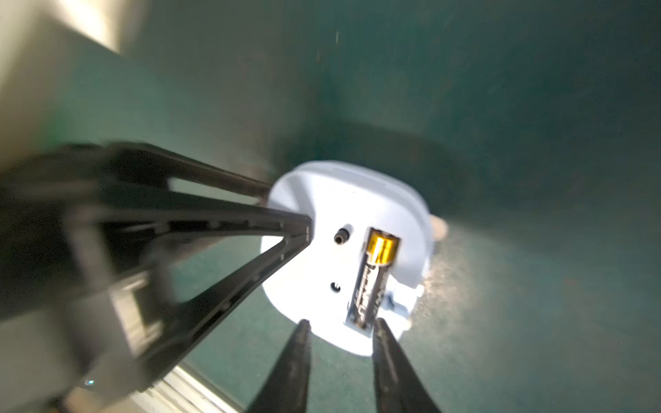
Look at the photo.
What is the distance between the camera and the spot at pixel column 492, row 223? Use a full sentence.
The range from the camera to the spot at pixel column 492, row 223 is 127 mm.

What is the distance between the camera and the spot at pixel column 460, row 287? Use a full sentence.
The range from the camera to the spot at pixel column 460, row 287 is 141 mm.

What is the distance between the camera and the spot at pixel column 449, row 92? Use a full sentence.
The range from the camera to the spot at pixel column 449, row 92 is 122 mm.

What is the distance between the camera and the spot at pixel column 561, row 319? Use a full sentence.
The range from the camera to the spot at pixel column 561, row 319 is 125 mm.

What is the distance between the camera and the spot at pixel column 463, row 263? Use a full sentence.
The range from the camera to the spot at pixel column 463, row 263 is 137 mm.

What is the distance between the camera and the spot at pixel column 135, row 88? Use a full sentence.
The range from the camera to the spot at pixel column 135, row 88 is 209 mm.

